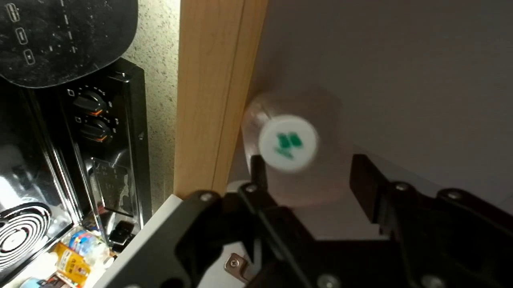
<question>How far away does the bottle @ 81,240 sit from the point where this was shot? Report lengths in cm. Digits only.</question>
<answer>114.7</answer>
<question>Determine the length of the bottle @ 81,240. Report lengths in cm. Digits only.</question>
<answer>17.5</answer>
